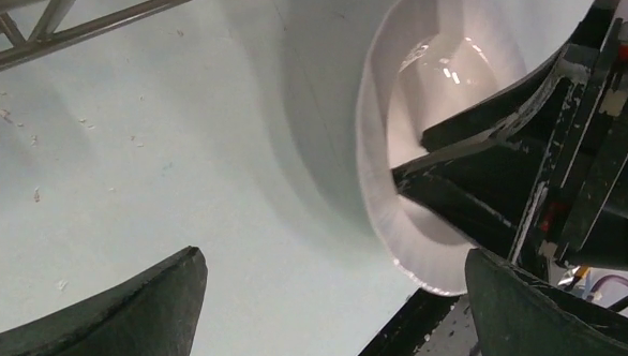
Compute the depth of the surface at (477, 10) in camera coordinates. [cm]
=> about 30.3 cm
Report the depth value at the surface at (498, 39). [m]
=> about 0.325 m
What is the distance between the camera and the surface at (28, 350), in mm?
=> about 73 mm
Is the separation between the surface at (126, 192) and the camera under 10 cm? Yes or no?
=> no
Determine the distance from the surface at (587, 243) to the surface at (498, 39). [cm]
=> about 18.5 cm
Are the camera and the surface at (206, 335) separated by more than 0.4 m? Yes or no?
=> no
